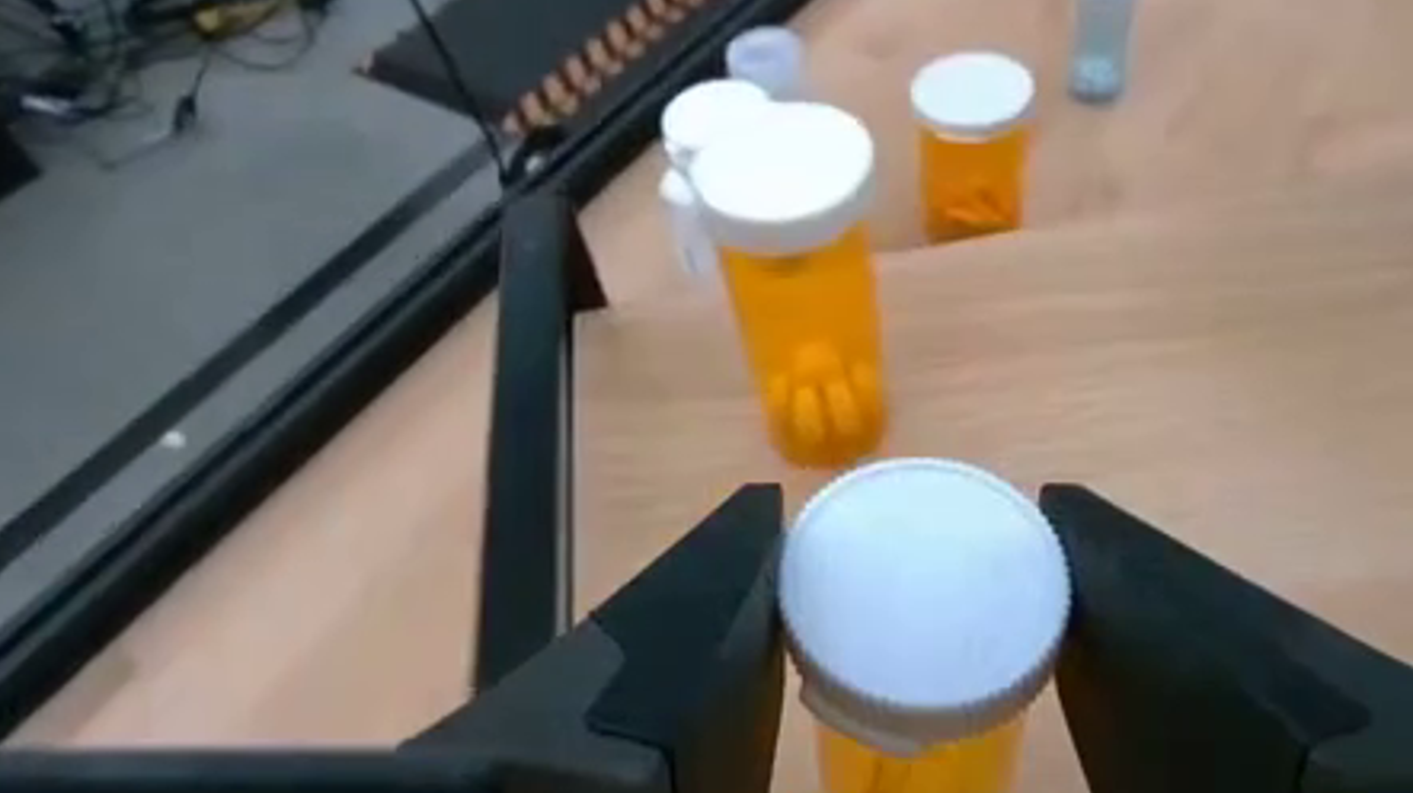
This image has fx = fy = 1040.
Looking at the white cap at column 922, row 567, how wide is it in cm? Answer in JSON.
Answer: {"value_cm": 2.5}
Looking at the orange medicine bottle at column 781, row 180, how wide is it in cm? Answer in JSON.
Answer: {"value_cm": 2.2}
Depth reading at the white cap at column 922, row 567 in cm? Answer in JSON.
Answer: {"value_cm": 9.0}
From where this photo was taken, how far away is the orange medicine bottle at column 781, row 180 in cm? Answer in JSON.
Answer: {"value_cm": 14.1}
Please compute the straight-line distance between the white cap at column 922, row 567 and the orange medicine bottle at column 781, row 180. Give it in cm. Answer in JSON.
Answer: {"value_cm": 6.8}
